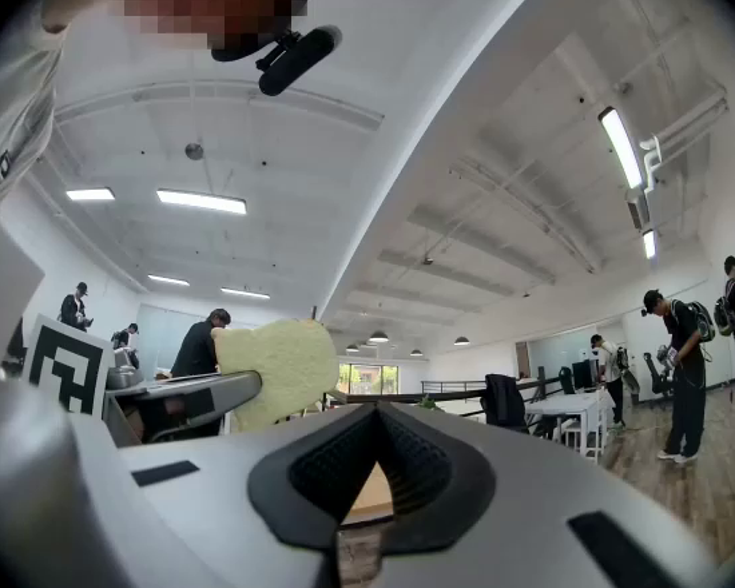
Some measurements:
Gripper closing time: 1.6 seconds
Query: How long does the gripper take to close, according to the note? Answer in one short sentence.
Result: The gripper takes 1.6 seconds to close.
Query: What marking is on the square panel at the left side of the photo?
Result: A black and white blocky marker pattern
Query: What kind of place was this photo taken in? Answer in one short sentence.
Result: It was taken in a large indoor room where several people are standing.
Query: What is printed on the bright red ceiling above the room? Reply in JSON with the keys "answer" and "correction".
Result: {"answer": null, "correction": "The ceiling is white, not bright red, and no print is visible on it."}
Query: Does the gap between the lens and the point at [209, 219] exceed 2m?
Result: Yep.
